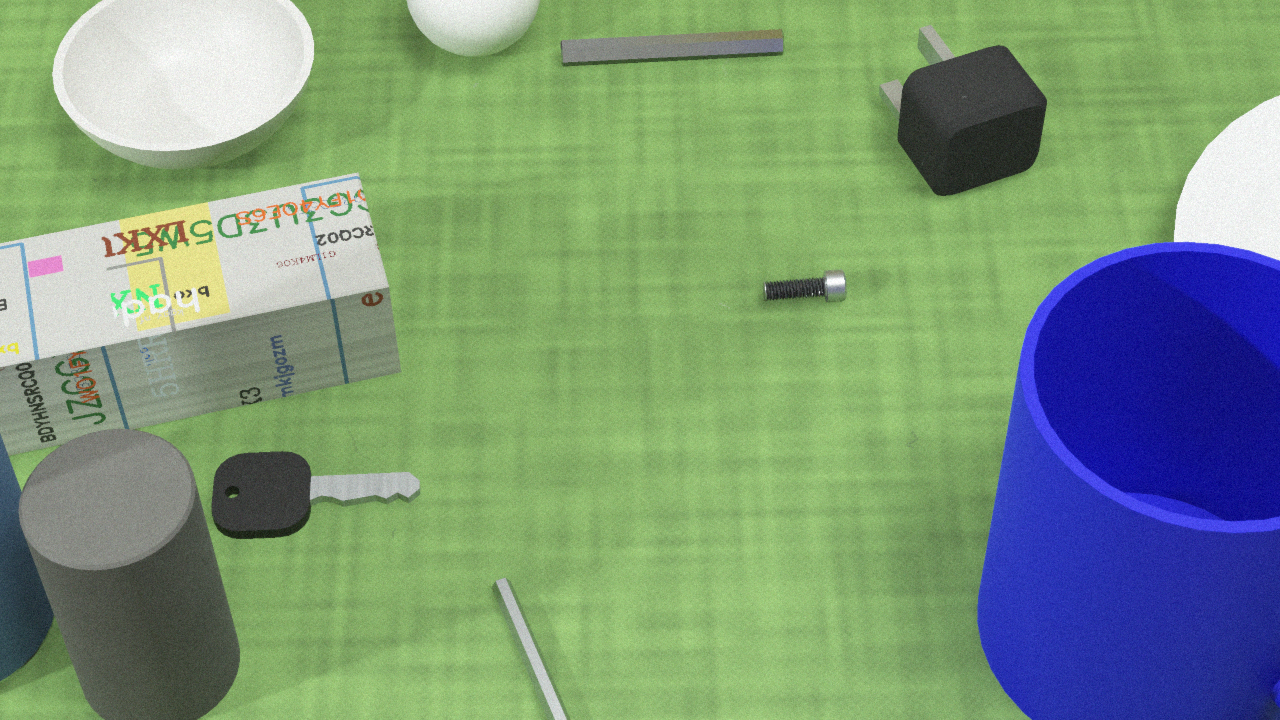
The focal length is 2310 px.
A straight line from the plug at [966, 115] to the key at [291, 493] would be 22.3 cm long.
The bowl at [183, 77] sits 73.1 cm from the camera.
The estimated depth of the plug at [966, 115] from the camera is 67.4 cm.
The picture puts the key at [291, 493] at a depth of 62.6 cm.
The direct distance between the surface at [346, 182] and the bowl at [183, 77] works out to 10.7 cm.
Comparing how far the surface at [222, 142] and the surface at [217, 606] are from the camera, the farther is the surface at [222, 142].
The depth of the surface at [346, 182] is 65.3 cm.
